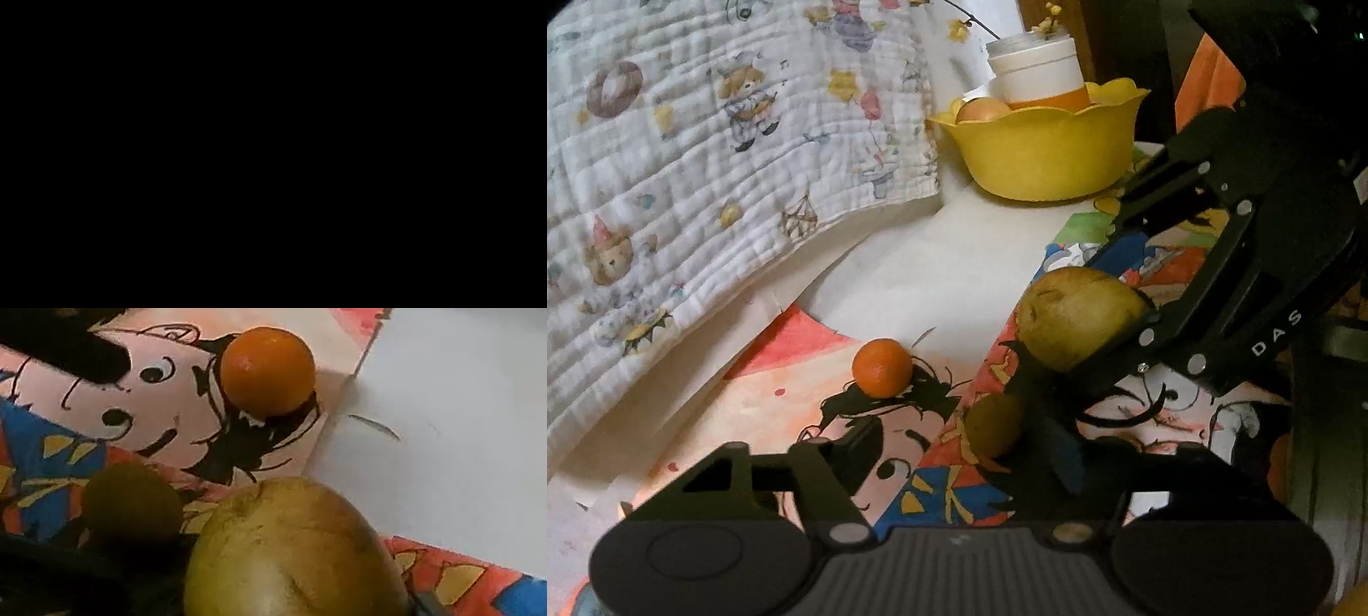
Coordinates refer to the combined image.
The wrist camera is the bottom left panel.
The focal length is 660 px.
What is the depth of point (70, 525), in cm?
19.9
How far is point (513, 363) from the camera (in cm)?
27.5
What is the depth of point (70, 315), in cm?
28.6
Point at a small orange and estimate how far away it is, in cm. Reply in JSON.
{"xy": [269, 369], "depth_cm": 22.8}
